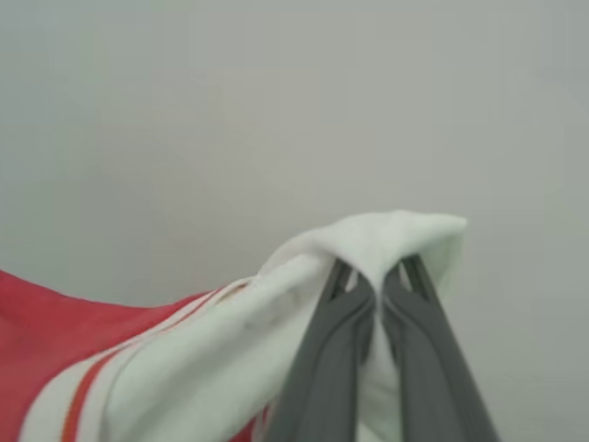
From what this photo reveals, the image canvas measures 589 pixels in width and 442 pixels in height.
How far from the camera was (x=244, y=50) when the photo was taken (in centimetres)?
41.1

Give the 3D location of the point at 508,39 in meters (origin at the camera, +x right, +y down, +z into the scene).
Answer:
(0.172, -0.149, 0.317)

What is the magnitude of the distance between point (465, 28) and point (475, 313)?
28.5 cm

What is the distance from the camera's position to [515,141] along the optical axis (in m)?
0.351

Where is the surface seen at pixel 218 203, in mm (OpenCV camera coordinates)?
(-80, -20, 485)

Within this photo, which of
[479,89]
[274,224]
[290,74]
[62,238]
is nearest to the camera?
[479,89]

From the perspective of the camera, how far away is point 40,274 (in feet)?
2.071

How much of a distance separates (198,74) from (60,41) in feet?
0.505

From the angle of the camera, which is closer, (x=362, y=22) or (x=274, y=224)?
(x=362, y=22)

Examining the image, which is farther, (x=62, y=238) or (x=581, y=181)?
(x=62, y=238)

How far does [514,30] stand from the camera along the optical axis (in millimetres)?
312

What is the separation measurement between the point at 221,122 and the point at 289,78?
0.087 meters

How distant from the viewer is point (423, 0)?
336mm

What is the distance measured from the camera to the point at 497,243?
396mm

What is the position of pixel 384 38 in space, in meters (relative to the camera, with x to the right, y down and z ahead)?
(0.077, -0.159, 0.359)

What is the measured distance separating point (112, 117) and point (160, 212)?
0.112m

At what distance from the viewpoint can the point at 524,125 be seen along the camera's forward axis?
1.122 ft

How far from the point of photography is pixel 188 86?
0.441m

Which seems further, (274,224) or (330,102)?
(274,224)

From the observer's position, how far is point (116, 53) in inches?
17.88

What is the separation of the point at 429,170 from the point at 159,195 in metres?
0.300

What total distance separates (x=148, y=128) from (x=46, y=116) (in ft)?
0.414

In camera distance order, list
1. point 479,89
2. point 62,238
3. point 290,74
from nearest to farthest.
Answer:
1. point 479,89
2. point 290,74
3. point 62,238
